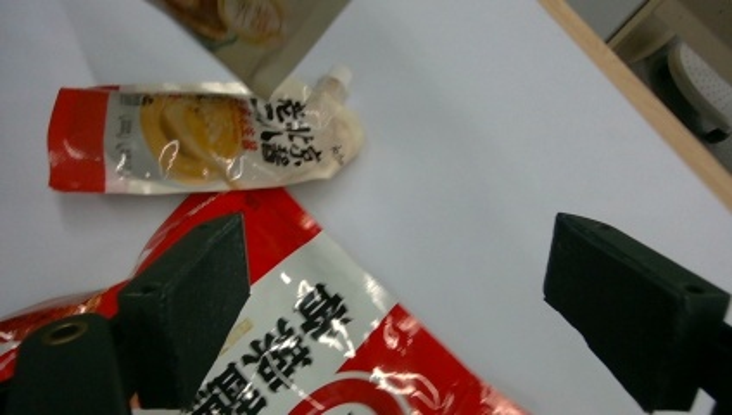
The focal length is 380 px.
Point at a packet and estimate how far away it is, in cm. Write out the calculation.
Pixel: (168, 137)
Opposite edges: (49, 147), (357, 122)
Span in pixels = √((357 − 49)² + (147 − 122)²) = 309 px
Physical span ≈ 16.0 cm
Depth = focal length × physical span / span in pixels = 380 × 16.0 / 309 = 19.7 cm
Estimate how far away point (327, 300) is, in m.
0.190
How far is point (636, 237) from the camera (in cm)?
28.0
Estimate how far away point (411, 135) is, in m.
0.268
